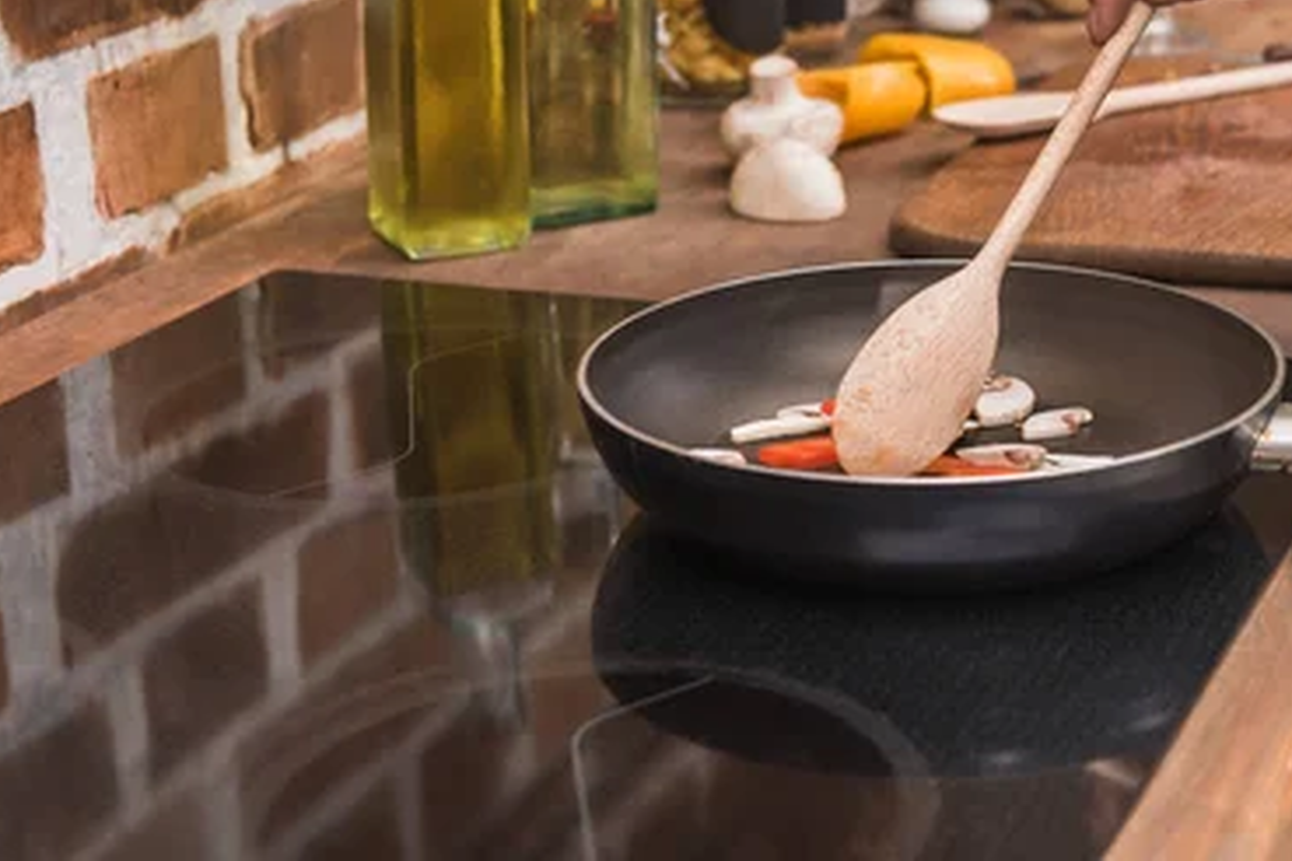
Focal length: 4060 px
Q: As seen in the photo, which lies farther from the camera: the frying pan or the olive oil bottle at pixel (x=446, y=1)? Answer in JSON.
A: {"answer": "olive oil bottle"}
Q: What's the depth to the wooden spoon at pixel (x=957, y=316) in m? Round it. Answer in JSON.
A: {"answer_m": 1.5}
